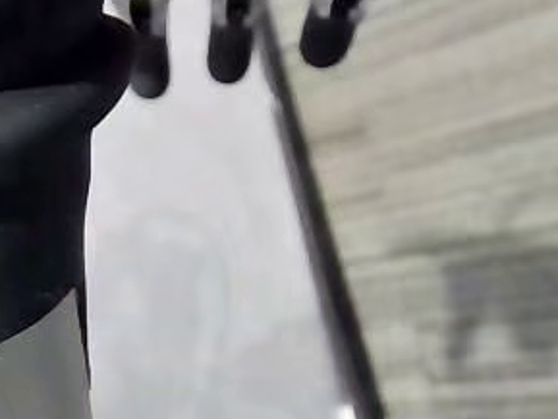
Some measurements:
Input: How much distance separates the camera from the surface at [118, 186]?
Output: 39.2 cm
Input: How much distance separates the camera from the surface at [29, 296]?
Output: 6.7 cm
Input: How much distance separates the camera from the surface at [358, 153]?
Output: 64.8 cm
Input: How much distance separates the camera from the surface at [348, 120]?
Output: 64.9 cm
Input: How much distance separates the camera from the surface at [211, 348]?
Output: 45.3 cm
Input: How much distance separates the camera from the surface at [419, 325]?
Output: 63.8 cm
